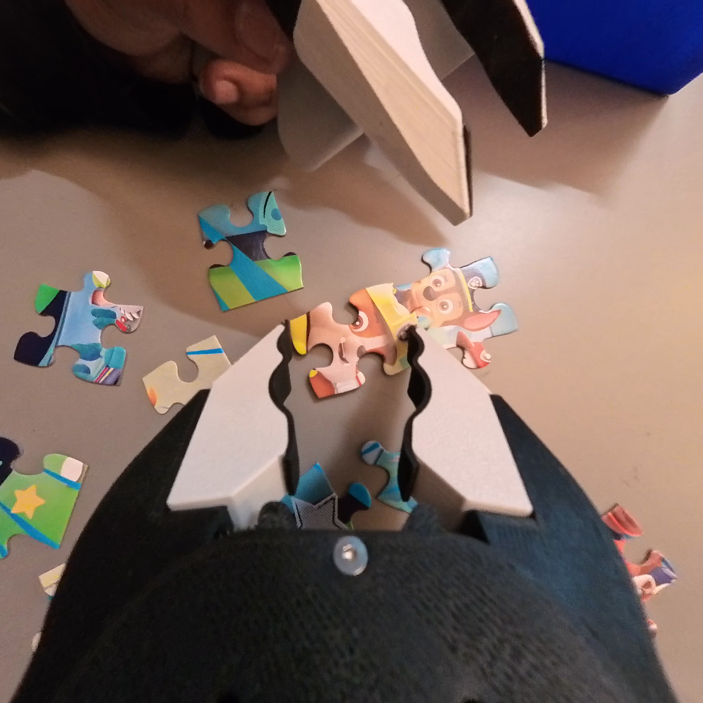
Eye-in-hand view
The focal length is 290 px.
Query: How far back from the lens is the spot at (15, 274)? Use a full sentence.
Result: From where the picture was taken, the spot at (15, 274) is about 16.2 centimeters away.
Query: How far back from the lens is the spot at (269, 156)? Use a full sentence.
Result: From where the picture was taken, the spot at (269, 156) is about 16.9 centimeters away.
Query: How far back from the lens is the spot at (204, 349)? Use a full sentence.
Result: From where the picture was taken, the spot at (204, 349) is about 15.8 centimeters away.
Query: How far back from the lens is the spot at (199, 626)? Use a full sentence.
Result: From where the picture was taken, the spot at (199, 626) is about 4.2 centimeters away.
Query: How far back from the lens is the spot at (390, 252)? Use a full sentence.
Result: From where the picture was taken, the spot at (390, 252) is about 16.4 centimeters away.
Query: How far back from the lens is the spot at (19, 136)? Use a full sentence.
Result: From where the picture was taken, the spot at (19, 136) is about 17.0 centimeters away.
